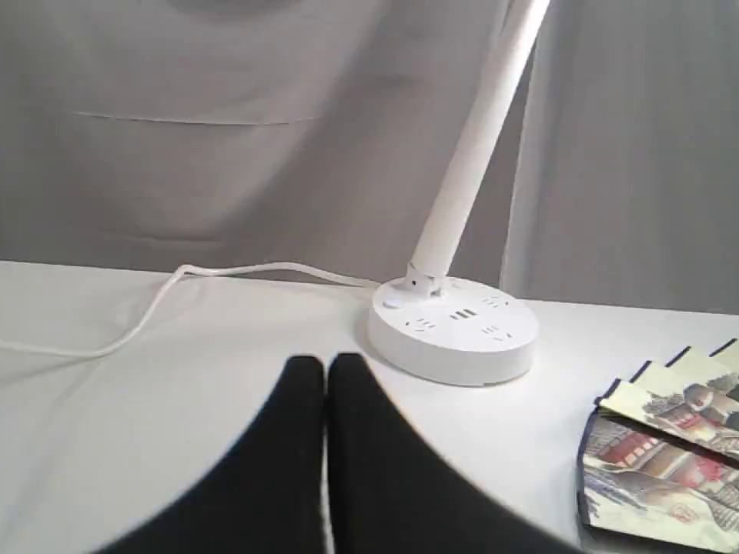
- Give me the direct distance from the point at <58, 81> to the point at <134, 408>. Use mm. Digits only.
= 1107
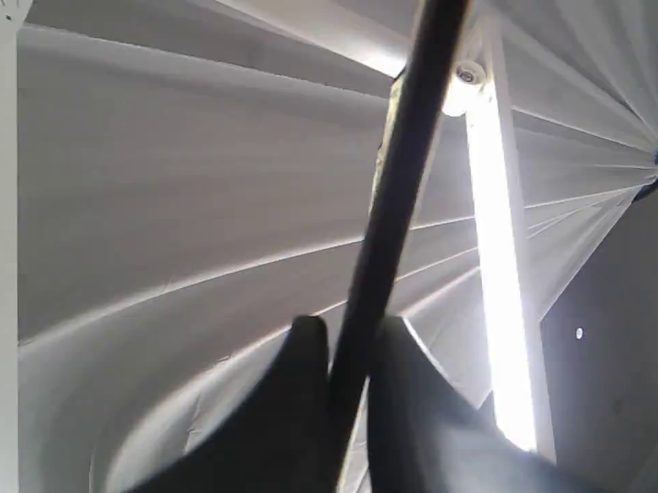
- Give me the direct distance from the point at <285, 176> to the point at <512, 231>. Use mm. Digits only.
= 1081
